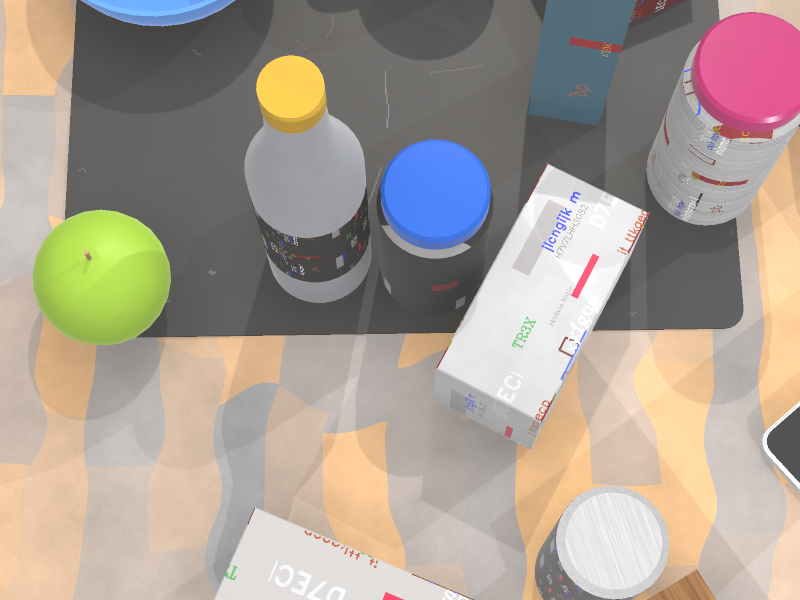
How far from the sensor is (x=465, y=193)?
0.757 meters

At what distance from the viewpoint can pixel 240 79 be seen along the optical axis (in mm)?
915

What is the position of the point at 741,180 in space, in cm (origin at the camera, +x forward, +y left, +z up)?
(81.3, -18.4, 6.4)

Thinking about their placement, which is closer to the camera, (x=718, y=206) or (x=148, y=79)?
(x=718, y=206)

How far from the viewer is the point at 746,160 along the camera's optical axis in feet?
2.573

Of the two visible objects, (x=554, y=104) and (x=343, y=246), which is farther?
(x=554, y=104)

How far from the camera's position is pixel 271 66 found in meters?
0.665

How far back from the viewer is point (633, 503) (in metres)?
0.707

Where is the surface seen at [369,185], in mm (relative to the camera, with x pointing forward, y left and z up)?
(895, 18, 68)

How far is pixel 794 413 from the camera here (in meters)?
0.847

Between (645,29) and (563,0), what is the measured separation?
0.558ft

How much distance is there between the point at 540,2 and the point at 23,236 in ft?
1.127

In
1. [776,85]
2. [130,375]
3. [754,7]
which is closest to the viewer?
[776,85]

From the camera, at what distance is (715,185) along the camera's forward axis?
82.0cm

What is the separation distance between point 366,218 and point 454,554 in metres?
0.192

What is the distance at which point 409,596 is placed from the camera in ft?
2.485
